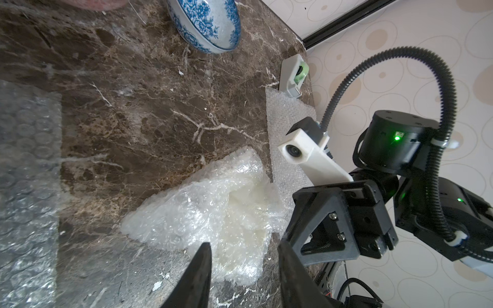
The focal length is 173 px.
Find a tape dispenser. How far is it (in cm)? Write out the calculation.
Pixel: (293, 77)
Edges: (292, 97), (296, 54)
Apparent size = √((296 − 292)² + (97 − 54)²) = 43 px
Actual size ≈ 11.1 cm
Depth = focal length × actual size ÷ apparent size = 173 × 11.1 ÷ 43 = 44.7 cm
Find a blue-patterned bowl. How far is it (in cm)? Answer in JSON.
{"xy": [205, 23], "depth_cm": 27.5}
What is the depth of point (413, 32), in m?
0.515
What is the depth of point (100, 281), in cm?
15.8
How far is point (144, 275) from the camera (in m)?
0.183
